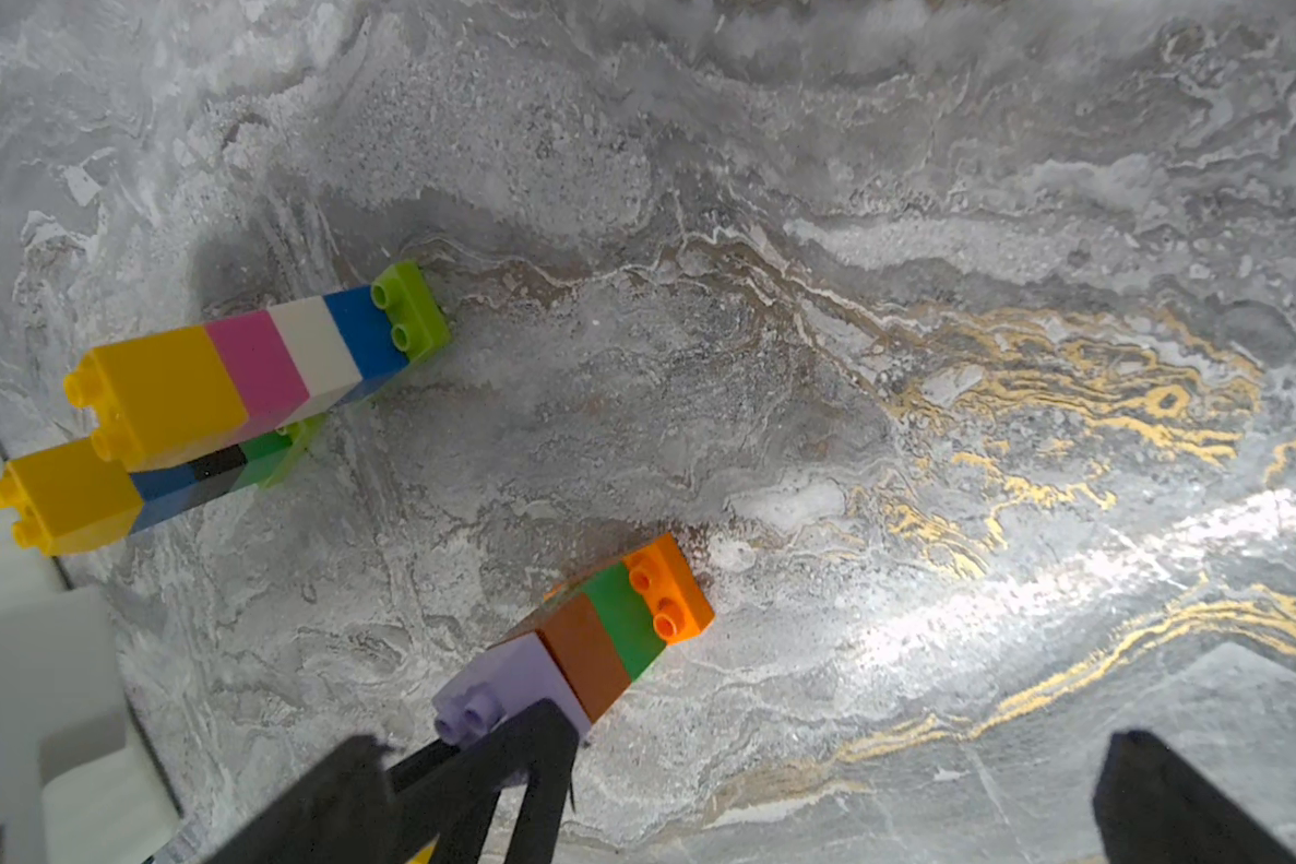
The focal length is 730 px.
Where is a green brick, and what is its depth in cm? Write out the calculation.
Position in the image: (625, 613)
Edge pixels: (600, 572), (650, 663)
Size in pixels = √((650 - 600)² + (663 - 572)²) = 104 px
Physical size ≈ 3.2 cm
Depth = focal length × physical size / size in pixels = 730 × 3.2 / 104 = 22.5 cm
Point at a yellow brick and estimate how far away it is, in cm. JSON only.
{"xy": [158, 390], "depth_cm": 21.2}
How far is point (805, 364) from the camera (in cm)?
20.7
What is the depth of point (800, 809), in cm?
25.1
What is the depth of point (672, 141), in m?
0.21
